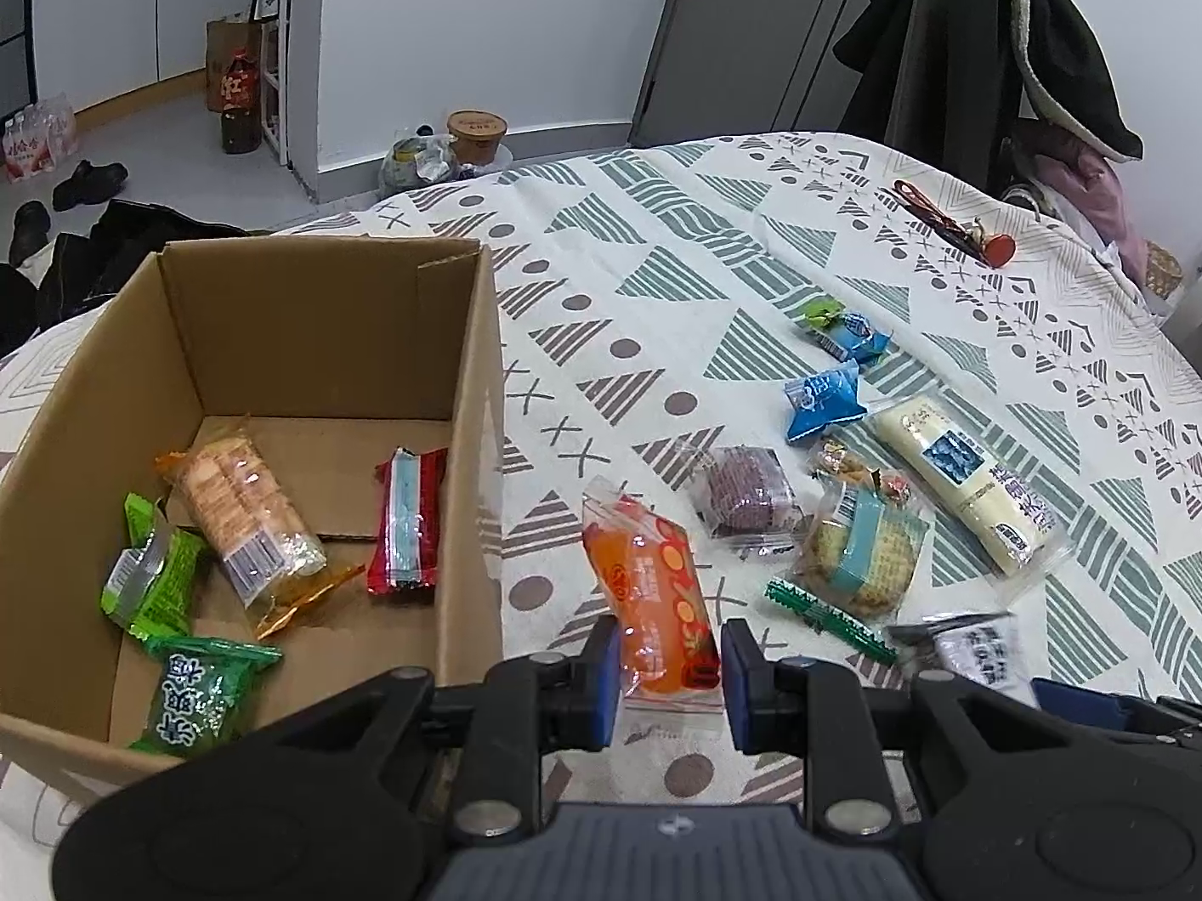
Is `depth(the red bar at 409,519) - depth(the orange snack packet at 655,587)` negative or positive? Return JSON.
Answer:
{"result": "positive"}
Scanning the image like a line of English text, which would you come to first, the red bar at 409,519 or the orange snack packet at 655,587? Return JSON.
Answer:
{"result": "the red bar"}
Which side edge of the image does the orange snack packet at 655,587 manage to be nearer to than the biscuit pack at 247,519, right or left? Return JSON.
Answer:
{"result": "right"}
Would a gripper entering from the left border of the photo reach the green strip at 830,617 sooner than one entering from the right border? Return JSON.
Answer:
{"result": "no"}
